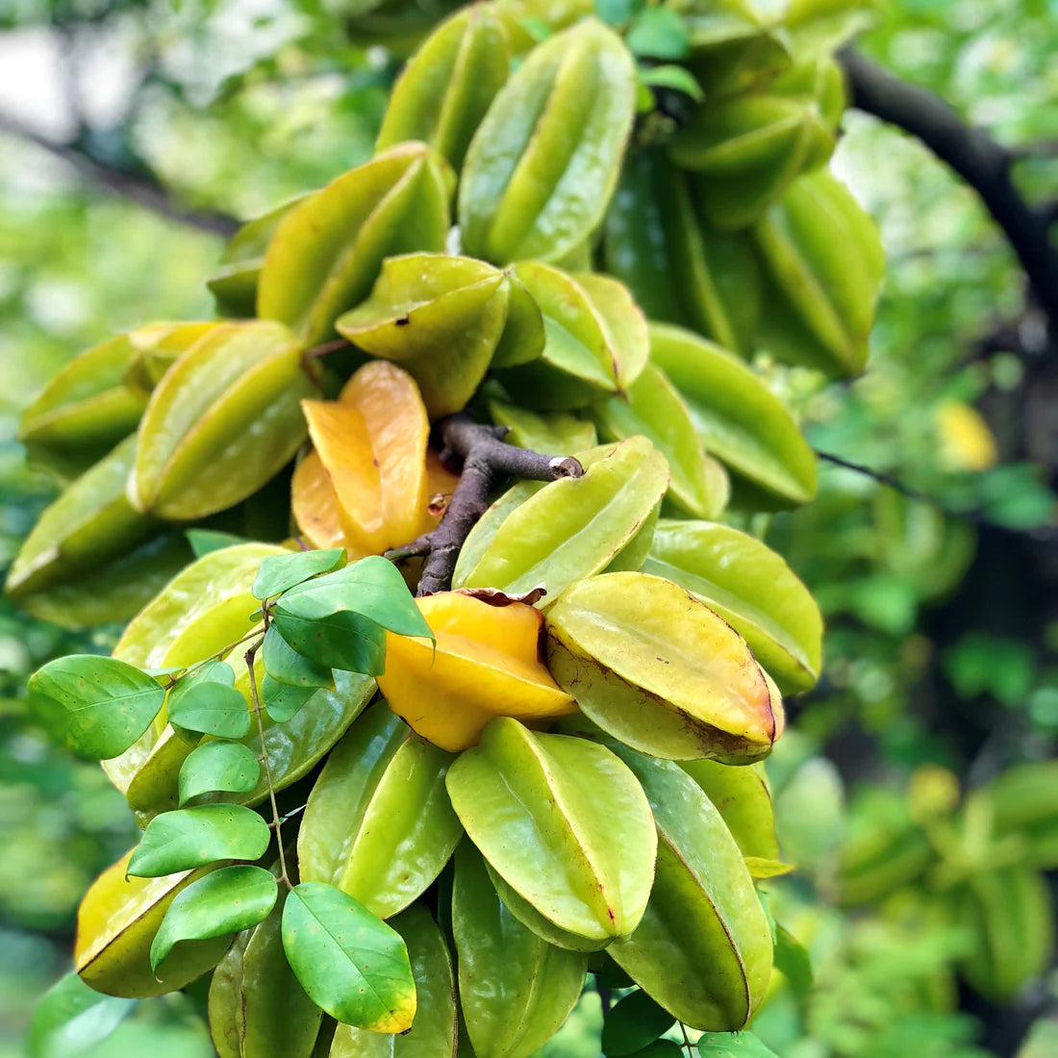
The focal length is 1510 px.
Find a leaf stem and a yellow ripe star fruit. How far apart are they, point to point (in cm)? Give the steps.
Leaf stem: at (266, 763), depth ≈ 54.2 cm
Yellow ripe star fruit: at (469, 669), depth ≈ 53.4 cm
Difference in the image plane ≈ 8.1 cm
Depth difference = 54.2 - 53.4 = 0.8 cm
Straight-line distance = sqrt(difference in the image plane^2 + depth difference^2) = sqrt(8.1^2 + 0.8^2) = 8.1 cm
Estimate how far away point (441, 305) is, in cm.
66.6
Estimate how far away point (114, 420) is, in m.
0.794
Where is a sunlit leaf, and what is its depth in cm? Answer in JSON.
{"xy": [348, 959], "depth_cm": 49.4}
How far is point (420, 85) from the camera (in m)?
0.807
